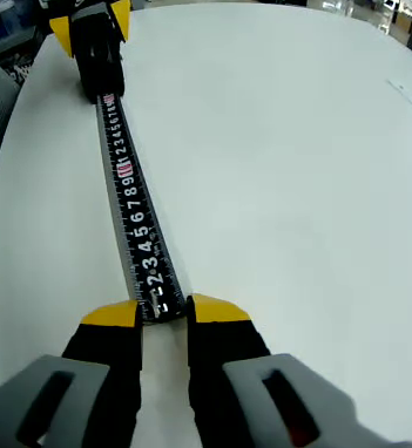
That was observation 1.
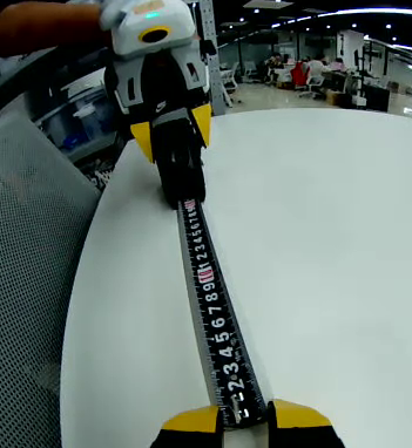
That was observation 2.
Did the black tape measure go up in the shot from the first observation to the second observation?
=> no
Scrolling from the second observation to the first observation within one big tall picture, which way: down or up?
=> down
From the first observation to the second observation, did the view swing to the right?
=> no
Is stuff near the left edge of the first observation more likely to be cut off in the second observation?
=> no
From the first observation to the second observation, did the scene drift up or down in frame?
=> down
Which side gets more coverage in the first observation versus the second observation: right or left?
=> right
